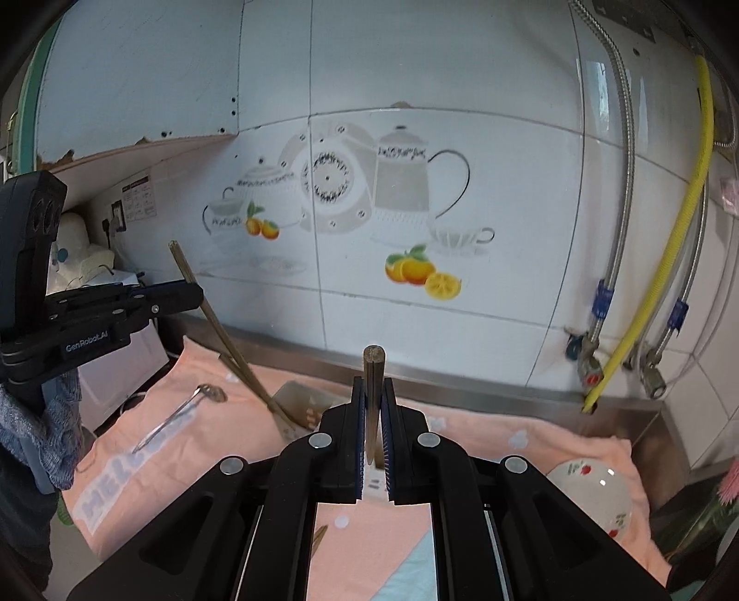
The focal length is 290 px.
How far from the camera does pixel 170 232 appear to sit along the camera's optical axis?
1.527ft

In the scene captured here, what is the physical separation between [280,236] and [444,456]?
386mm

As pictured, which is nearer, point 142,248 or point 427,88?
point 427,88

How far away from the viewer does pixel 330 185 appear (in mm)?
330

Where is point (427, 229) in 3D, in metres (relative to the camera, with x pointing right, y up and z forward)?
(0.070, 0.100, 0.321)

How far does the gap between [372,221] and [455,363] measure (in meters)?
0.23

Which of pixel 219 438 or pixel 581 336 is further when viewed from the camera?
pixel 219 438

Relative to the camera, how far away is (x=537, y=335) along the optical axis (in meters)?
0.34

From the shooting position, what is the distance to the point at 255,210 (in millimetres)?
380

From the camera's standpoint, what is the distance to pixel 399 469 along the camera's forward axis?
0.07 meters

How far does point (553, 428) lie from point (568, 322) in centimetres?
17.7

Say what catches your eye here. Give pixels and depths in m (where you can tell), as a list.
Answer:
- holder [300,407]: 0.378 m
- metal spoon [213,394]: 0.481 m
- white bowl [596,495]

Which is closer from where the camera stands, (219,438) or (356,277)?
(356,277)

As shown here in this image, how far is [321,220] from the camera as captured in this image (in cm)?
35.8

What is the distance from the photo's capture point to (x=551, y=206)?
0.26 meters

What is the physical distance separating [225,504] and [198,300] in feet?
0.51

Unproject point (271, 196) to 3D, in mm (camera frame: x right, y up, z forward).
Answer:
(-137, 166, 361)

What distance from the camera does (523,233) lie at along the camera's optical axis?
0.926 feet
